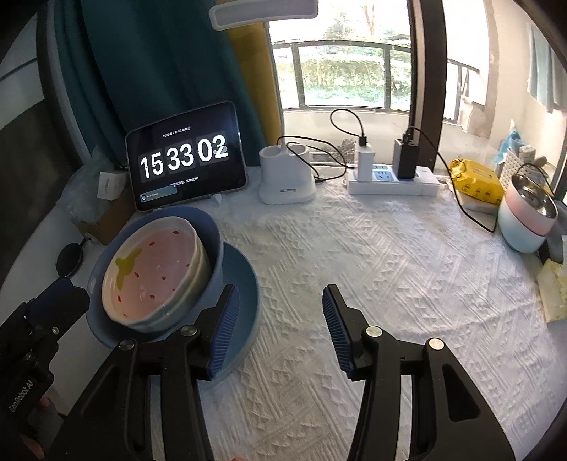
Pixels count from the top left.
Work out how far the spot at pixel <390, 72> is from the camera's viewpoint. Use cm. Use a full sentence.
From the viewpoint of this photo, the spot at pixel <390, 72> is 119.7 cm away.
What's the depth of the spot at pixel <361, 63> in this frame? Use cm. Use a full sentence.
The spot at pixel <361, 63> has a depth from the camera of 122.9 cm.
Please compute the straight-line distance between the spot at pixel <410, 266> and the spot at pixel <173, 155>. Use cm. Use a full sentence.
A straight line from the spot at pixel <410, 266> to the spot at pixel <173, 155> would be 44.8 cm long.
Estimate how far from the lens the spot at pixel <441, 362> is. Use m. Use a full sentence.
The spot at pixel <441, 362> sits 0.053 m from the camera.
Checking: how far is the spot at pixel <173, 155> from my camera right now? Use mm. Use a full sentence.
The spot at pixel <173, 155> lies at roughly 372 mm from the camera.
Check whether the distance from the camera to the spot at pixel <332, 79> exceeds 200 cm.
no
